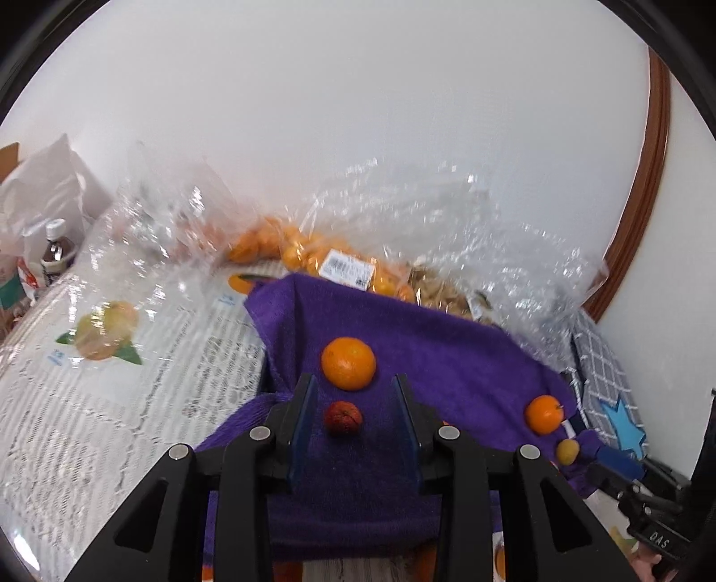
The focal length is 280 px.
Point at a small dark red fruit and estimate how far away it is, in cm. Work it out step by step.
Location: (343, 417)
Opposite edges: (323, 421), (362, 415)
Apparent size = √((362 - 323)² + (421 - 415)²) = 39 px
Actual size ≈ 2.4 cm
Depth = focal length × actual size / apparent size = 280 × 2.4 / 39 = 17.2 cm
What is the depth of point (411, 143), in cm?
33.9
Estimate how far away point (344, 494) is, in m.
0.132
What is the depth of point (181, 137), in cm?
28.8
